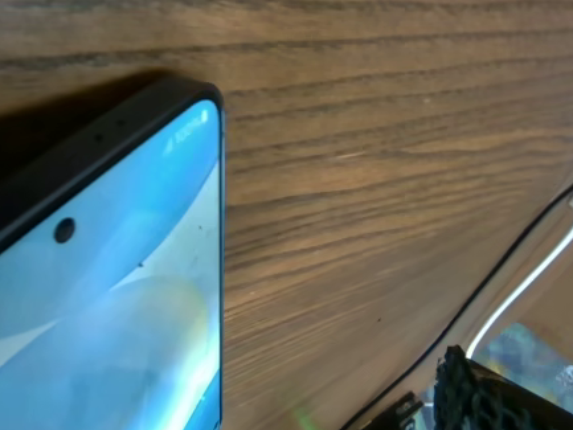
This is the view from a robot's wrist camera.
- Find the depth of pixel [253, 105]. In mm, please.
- Pixel [253, 105] sits about 91 mm away.
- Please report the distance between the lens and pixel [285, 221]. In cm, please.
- I'd say 12.6 cm.
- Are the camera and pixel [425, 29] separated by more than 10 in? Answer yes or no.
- No
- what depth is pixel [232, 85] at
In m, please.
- Pixel [232, 85] sits about 0.084 m away.
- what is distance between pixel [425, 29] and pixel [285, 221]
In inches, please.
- Close to 2.4 in.
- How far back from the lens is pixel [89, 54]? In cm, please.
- It's about 6.3 cm away.
